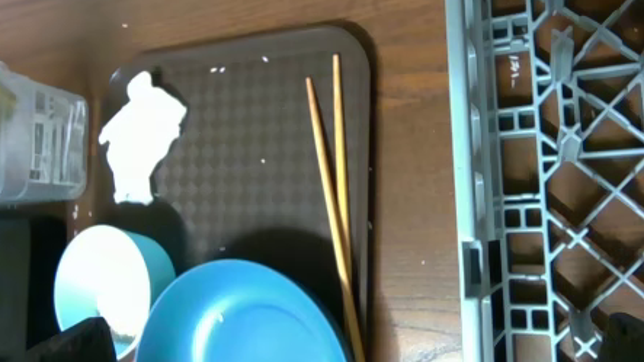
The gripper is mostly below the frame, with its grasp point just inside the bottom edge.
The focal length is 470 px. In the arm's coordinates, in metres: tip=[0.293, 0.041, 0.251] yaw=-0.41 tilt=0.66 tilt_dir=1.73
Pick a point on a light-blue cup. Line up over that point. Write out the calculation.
Light-blue cup: at (114, 276)
Spot straight below the gripper: (486, 281)
Offset right in the picture ≈ -0.365 m
Offset up in the picture ≈ -0.018 m
Picture right, in the arm's axes = (cos(yaw), sin(yaw)) = (cos(-0.41), sin(-0.41)) = (0.917, -0.399)
Picture up, in the arm's axes = (-sin(yaw), cos(yaw)) = (0.399, 0.917)
Move = offset right · picture right + offset up · picture up = -0.365 · (0.917, -0.399) + (-0.018) · (0.399, 0.917) = (-0.342, 0.129) m
Goal = tip + move = (0.293, 0.041) + (-0.342, 0.129) = (-0.049, 0.170) m
Distance to move = √((-0.342)² + 0.129²) = 0.366 m
Lined up already (within 0.02 m)? 0.366 ≥ 0.02, so no
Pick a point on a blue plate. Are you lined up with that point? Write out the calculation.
Blue plate: at (240, 356)
Spot straight below the gripper: (486, 281)
Offset right in the picture ≈ -0.221 m
Offset up in the picture ≈ -0.081 m
Picture right, in the arm's axes = (cos(yaw), sin(yaw)) = (cos(-0.41), sin(-0.41)) = (0.917, -0.399)
Picture up, in the arm's axes = (-sin(yaw), cos(yaw)) = (0.399, 0.917)
Move = offset right · picture right + offset up · picture up = -0.221 · (0.917, -0.399) + (-0.081) · (0.399, 0.917) = (-0.235, 0.014) m
Goal = tip + move = (0.293, 0.041) + (-0.235, 0.014) = (0.058, 0.055) m
Distance to move = √((-0.235)² + 0.014²) = 0.235 m
Lined up (within 0.02 m)? 0.235 ≥ 0.02, so no
